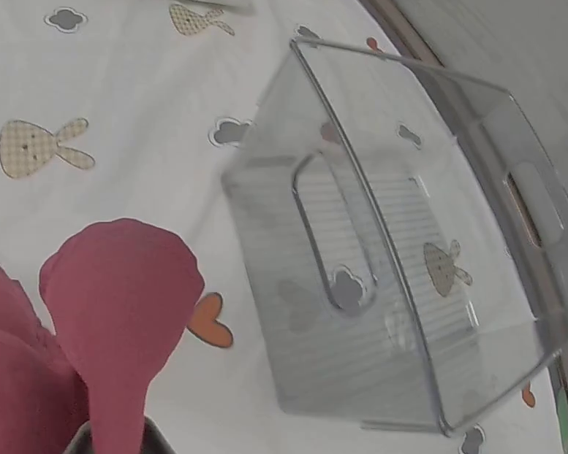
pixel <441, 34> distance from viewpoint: 63cm
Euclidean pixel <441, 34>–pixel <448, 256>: 39cm
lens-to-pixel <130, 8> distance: 38cm
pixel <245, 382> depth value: 27cm
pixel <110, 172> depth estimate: 28cm
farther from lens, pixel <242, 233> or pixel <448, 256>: pixel <448, 256>
